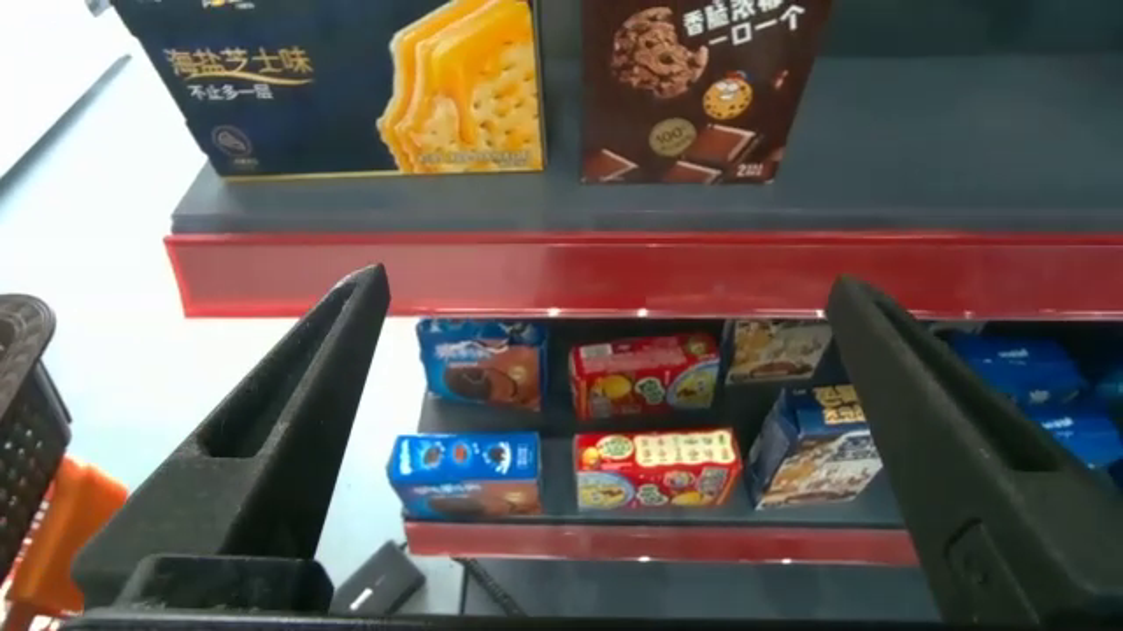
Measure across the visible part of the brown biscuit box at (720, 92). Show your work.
True span ≈ 8.2 cm
Opposite edges: (585, 92), (802, 92)
Span in pixels = 802 - 585 = 217 px
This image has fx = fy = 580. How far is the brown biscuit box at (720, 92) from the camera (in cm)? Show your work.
Depth = focal length × true span / span in pixels = 580 × 8.2 / 217 = 21.9 cm
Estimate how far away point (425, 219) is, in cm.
24.5
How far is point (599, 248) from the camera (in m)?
0.240
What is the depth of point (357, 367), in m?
0.112
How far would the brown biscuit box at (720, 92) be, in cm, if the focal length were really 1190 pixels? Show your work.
Depth = focal length × true span / span in pixels = 1190 × 8.2 / 217 = 45.0 cm
